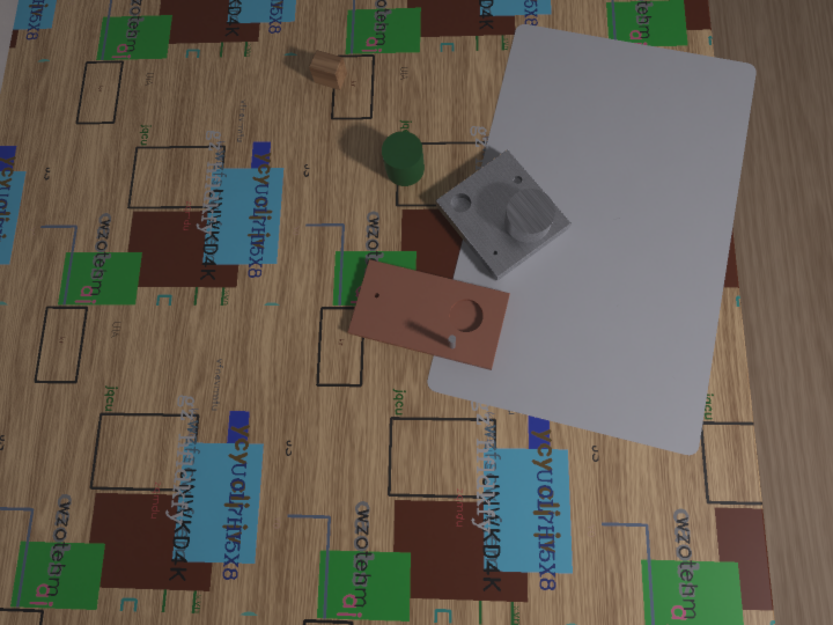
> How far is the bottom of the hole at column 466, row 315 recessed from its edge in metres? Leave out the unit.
0.006
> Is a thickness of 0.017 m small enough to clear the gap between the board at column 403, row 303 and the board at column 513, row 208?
no
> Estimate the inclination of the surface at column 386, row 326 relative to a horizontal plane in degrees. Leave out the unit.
0
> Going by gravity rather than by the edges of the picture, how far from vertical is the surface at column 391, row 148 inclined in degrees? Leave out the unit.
90
